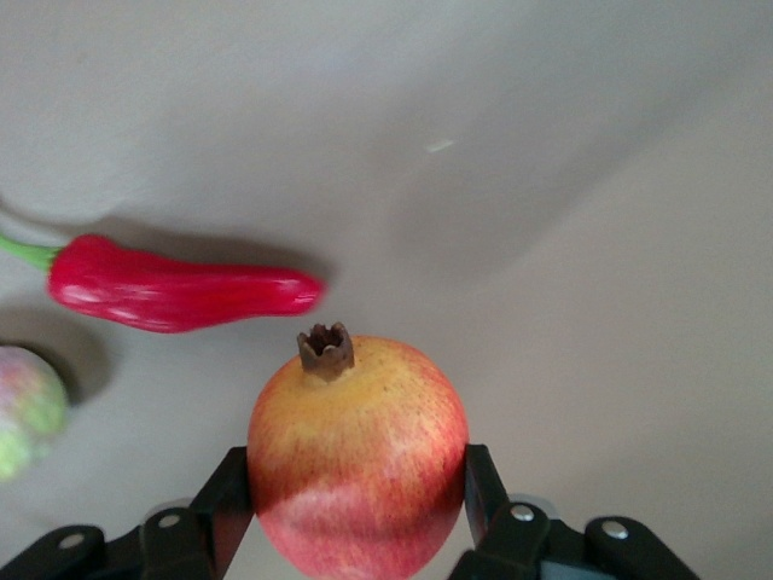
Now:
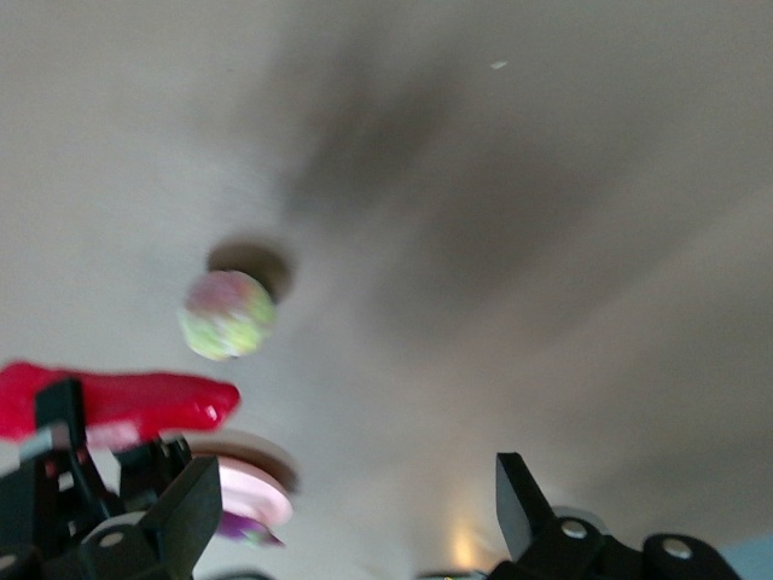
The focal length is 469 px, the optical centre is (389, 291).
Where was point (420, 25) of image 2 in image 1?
[356, 79]
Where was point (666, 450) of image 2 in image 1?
out of view
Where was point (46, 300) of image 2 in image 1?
out of view
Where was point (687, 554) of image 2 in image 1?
on the gripper
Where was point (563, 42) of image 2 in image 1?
[510, 143]
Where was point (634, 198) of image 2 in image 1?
[554, 333]
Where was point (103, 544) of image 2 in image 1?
on the gripper
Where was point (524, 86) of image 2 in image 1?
[462, 181]
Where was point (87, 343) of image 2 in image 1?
out of view
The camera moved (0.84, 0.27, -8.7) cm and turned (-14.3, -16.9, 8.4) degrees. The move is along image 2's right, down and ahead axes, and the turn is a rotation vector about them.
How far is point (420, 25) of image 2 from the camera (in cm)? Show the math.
In image 1: (356, 79)
Lens distortion: small
Without the rotation = (356, 79) rotated by (14.3, 16.9, -8.4) degrees = (456, -91)
Disparity in y = -91 - 25 = -116 px
Pixels from centre = -91 - 291 = -382 px
Depth = (focal length × move down - pixels from centre × move ahead) / disparity = (469 × 0.27 - (-382) × (-8.7)) / (-116) = (126.63 - 3323.4) / (-116) = -3196.77 / (-116) = 27.6 cm
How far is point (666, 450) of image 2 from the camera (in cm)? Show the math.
In image 1: out of view, so can't triangulate
Depth ≈ 56.7 cm
